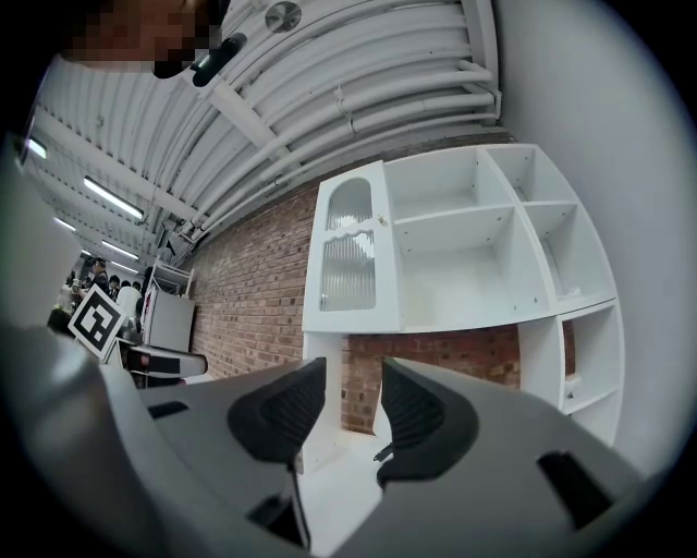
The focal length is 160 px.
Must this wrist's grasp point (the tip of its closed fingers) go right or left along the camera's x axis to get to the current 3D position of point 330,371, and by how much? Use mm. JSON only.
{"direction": "left", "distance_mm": 67}

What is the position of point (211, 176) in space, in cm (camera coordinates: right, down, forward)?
(-174.6, -129.1, 151.8)

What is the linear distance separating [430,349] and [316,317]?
1.558 ft

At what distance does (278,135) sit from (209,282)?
1.86 m

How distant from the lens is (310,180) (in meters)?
1.37

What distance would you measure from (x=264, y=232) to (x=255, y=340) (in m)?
0.95

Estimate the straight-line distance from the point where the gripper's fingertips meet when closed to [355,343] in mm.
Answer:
679

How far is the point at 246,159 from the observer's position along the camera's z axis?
1409mm

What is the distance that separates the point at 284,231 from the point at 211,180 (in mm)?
1584

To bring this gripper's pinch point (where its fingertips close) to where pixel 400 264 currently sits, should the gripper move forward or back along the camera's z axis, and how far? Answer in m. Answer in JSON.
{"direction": "forward", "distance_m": 0.411}

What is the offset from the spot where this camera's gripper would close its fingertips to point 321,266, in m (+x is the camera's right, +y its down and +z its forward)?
(-0.086, -0.091, 0.433)

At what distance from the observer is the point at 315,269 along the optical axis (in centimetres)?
54.5

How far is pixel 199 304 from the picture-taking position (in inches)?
66.53

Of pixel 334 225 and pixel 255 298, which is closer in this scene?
pixel 334 225

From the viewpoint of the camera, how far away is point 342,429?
0.56 meters

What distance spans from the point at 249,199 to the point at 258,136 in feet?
2.08

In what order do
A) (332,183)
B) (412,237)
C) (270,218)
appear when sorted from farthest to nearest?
1. (270,218)
2. (332,183)
3. (412,237)

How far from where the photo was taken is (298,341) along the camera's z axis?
87.5cm

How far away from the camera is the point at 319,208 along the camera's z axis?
644mm

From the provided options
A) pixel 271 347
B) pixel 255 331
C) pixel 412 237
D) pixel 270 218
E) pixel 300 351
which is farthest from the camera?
pixel 270 218

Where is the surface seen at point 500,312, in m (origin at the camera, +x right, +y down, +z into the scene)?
(0.555, 0.127, 0.475)

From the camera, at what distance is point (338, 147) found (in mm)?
1089

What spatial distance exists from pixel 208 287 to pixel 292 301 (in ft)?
5.14

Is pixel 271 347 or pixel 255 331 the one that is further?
pixel 255 331

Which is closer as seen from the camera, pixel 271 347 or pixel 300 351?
pixel 300 351

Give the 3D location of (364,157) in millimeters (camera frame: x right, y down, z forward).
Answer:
(119, -989, 1175)

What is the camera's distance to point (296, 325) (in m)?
0.91
